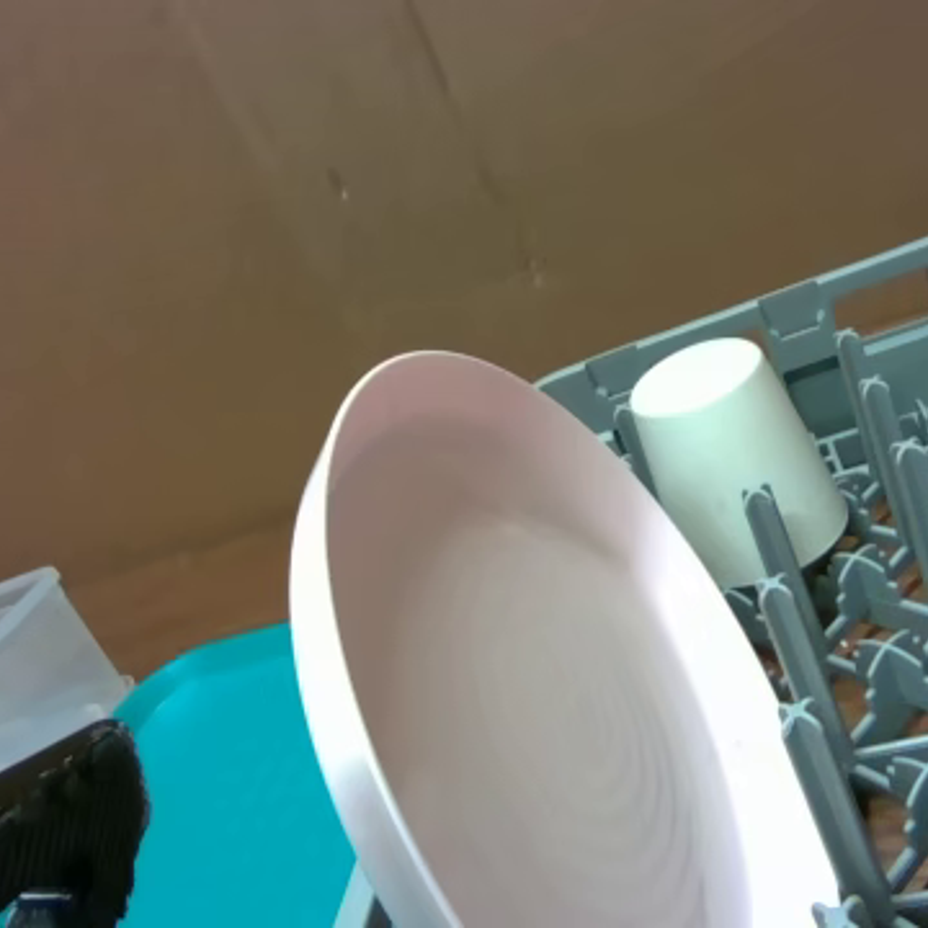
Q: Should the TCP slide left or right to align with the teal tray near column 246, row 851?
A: Left, no doubt.
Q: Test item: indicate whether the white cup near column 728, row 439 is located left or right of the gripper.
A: My answer: right.
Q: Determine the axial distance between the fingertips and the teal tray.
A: Around 20.1 cm to go.
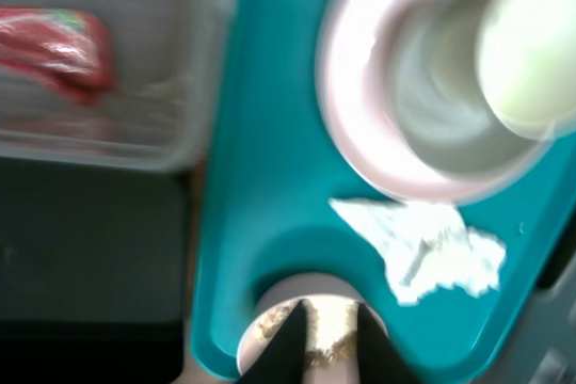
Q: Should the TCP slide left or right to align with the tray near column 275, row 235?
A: Left, no doubt.
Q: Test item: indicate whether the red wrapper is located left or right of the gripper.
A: My answer: left.
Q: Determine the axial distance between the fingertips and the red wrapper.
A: Around 15.2 cm to go.
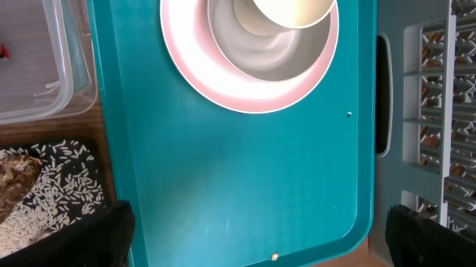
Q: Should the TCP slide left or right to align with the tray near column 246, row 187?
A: Left, no doubt.
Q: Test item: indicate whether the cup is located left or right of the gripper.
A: My answer: right.
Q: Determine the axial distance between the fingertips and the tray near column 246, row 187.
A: Around 17.2 cm to go.
